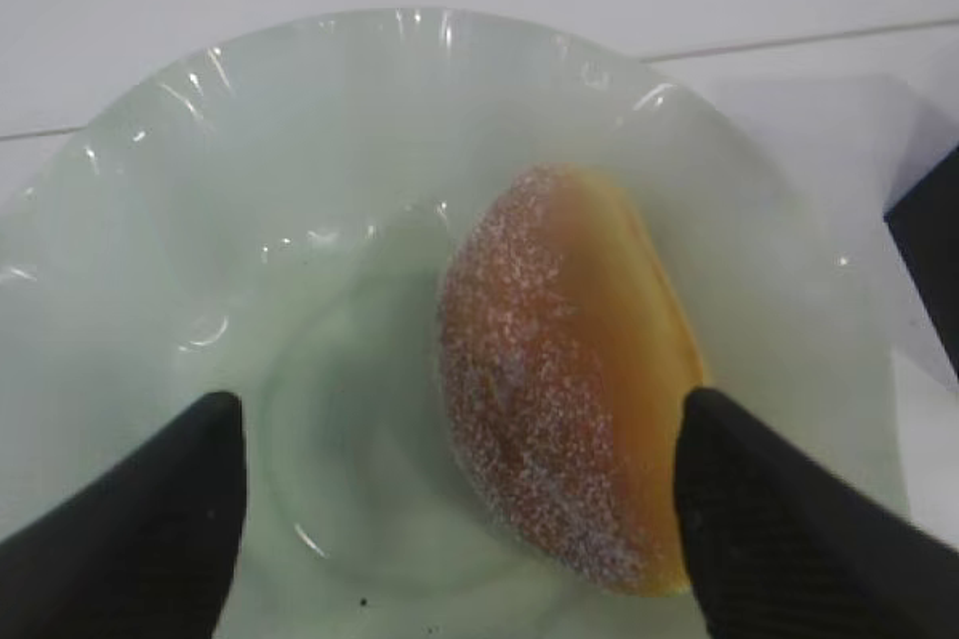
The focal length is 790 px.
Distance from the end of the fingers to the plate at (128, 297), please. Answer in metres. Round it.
0.12 meters
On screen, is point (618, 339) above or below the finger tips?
above
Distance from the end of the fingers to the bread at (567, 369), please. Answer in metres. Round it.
0.05 meters
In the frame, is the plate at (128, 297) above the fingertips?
yes
